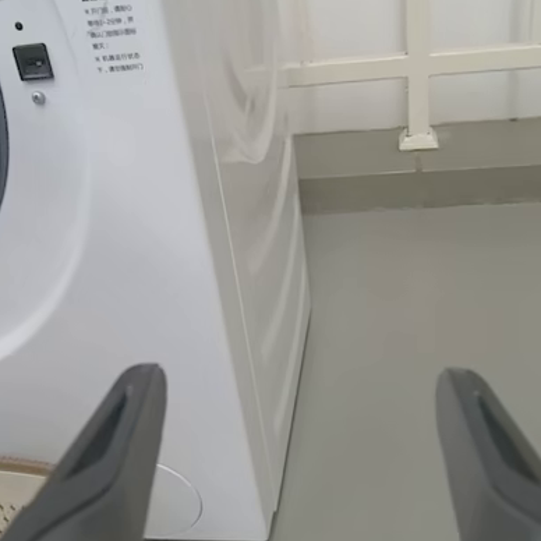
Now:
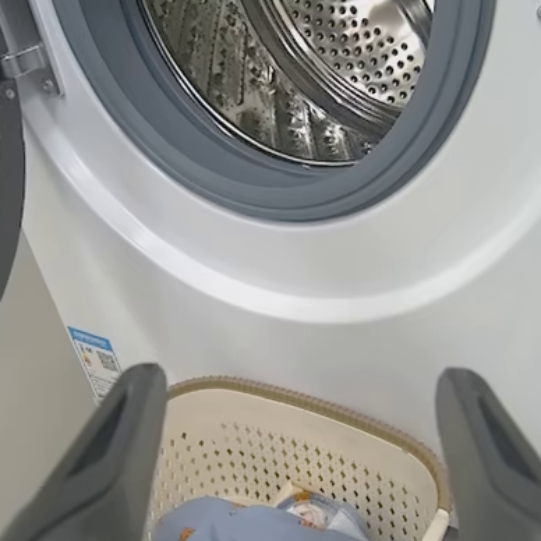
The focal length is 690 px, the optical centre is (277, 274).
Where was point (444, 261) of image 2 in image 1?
[29, 304]
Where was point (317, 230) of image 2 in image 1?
out of view
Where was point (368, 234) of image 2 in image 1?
out of view
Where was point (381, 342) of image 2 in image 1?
out of view
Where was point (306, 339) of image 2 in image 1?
out of view
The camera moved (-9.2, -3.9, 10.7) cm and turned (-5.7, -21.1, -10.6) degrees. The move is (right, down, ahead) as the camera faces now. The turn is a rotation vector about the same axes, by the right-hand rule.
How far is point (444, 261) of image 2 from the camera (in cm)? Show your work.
Match in image 1: (29, 304)
Lens distortion: small
With the camera's turn undone = (29, 304) rotated by (5.7, 21.1, 10.6) degrees = (297, 214)
Disparity in x = 297 - 444 = -147 px
Pixels from centre = 297 - 277 = 20 px
Depth = (focal length * move right - pixels from centre * move ahead) / disparity = (690 * (-9.2) - 20 * 10.7) / (-147) = (-6348 - 214) / (-147) = -6562 / (-147) = 44.6 cm
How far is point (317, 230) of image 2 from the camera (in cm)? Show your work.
Match in image 1: out of view, so can't triangulate
Depth: about 49.4 cm
